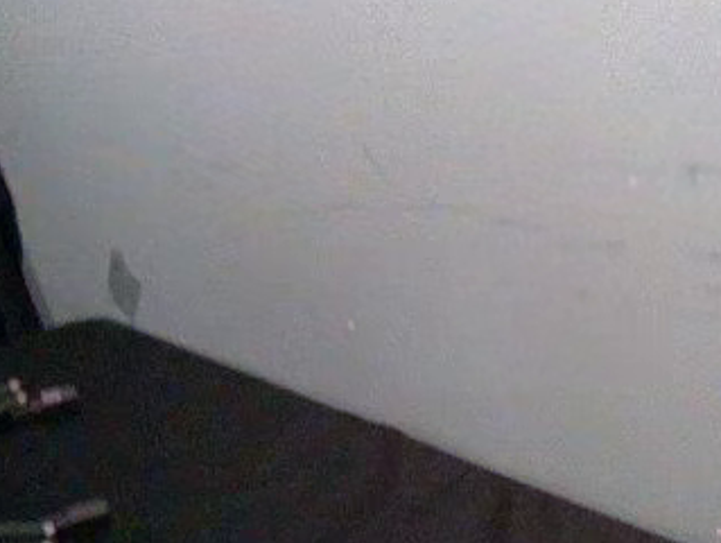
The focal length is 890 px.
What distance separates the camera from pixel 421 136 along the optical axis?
0.529 metres

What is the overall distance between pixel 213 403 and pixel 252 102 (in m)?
0.244

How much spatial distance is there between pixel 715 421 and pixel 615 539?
0.314ft

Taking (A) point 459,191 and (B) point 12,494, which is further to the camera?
(B) point 12,494

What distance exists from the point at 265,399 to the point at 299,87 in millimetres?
255

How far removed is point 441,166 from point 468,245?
4.9 cm

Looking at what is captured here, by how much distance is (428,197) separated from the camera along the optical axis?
0.542 meters

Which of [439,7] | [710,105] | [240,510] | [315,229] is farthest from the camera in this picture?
[315,229]

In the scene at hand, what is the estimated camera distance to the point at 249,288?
0.726 m

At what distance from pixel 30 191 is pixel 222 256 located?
1.070ft

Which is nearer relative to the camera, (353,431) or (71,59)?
(353,431)

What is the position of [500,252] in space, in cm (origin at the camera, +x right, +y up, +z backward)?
(8.2, 1.1, -51.4)

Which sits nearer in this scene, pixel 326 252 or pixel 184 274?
pixel 326 252

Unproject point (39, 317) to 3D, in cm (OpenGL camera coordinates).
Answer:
(-37.3, -5.6, -108.0)

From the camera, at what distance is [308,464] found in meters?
0.616

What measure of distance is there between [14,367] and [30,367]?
0.017m

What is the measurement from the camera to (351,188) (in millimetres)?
592

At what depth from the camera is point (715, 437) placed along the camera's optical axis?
0.445 m

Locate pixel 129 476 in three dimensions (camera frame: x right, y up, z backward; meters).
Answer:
(-0.164, -0.147, -0.645)

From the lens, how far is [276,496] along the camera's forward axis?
1.925 ft

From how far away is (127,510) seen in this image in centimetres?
60.4

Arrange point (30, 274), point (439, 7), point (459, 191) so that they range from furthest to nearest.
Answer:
point (30, 274) > point (459, 191) > point (439, 7)

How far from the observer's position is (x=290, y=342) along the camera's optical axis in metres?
0.713
